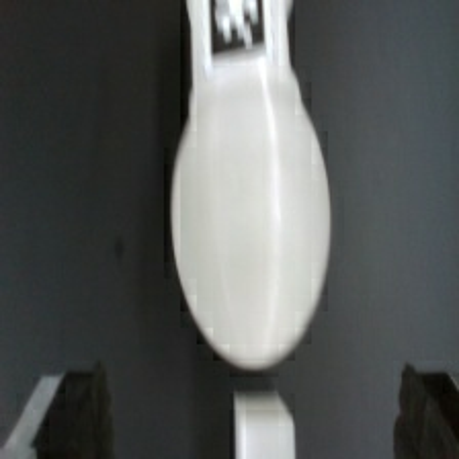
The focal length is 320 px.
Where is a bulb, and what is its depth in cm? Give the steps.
Pixel: (251, 201)
Edge pixels: (173, 184), (326, 184)
Size in the image = 326 − 173 = 153 px
Physical size ≈ 5.4 cm
Depth = focal length × physical size / size in the image = 320 × 5.4 / 153 = 11.3 cm
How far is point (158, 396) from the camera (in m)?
0.148
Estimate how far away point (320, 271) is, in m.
0.110
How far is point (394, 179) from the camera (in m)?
0.162
